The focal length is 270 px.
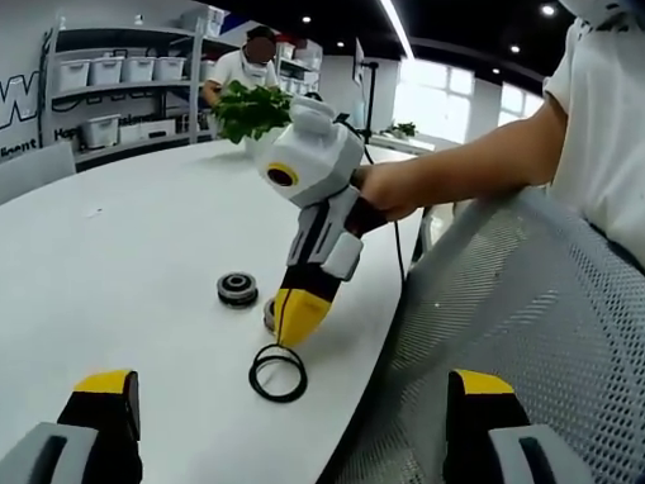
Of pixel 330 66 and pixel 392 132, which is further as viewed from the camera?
pixel 330 66

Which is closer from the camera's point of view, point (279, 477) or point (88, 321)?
point (279, 477)

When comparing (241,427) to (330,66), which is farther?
(330,66)

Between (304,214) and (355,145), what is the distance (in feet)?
0.271

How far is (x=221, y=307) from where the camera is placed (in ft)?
0.840

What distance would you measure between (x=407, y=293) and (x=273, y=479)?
27.6 cm

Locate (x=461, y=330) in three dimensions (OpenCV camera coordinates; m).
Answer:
(0.120, 0.073, 0.197)

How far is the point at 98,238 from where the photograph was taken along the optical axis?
0.331 m

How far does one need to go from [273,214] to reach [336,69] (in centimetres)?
612.0

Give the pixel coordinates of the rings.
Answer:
(280, 376)

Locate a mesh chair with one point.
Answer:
(512, 326)

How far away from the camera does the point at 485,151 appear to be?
24.6 cm

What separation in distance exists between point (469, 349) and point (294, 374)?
0.465 ft

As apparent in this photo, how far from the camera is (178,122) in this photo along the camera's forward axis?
238.2 cm

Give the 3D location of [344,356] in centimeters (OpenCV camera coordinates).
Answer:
(2.0, 10.2, 22.5)

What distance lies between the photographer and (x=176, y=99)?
7.852 feet

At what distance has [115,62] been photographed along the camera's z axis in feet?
4.131

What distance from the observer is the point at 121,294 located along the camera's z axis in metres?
0.238

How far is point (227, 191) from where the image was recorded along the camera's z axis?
0.584m
